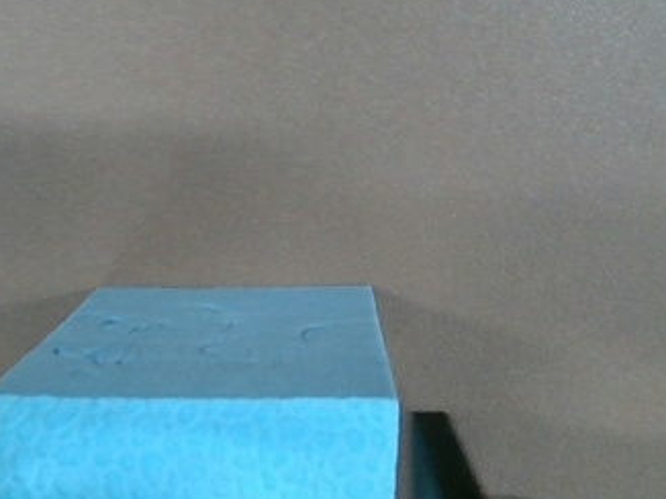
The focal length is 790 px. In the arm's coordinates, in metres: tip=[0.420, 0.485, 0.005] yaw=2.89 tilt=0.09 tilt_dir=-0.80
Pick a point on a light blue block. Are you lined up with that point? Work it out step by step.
Light blue block: at (195, 459)
Spot straight below the gripper: (228, 442)
Offset right in the picture ≈ 0.002 m
Offset up in the picture ≈ 0.020 m, ignoring height (the point only appears below the landing spot because of the viewpoint)
Picture right, in the arm's axes = (cos(yaw), sin(yaw)) = (cos(2.89), sin(2.89)) = (-0.969, 0.249)
Picture up, in the arm's axes = (-sin(yaw), cos(yaw)) = (-0.249, -0.969)
Move = offset right × picture right + offset up × picture up = 0.002 × (-0.969, 0.249) + 0.020 × (-0.249, -0.969) = (-0.007, -0.019) m
Target = tip + move = (0.420, 0.485) + (-0.007, -0.019) = (0.413, 0.466) m
Distance to move = √((-0.007)² + (-0.019)²) = 0.02025 m
Lined up (within 0.02 m)? 0.02025 ≥ 0.02, so no
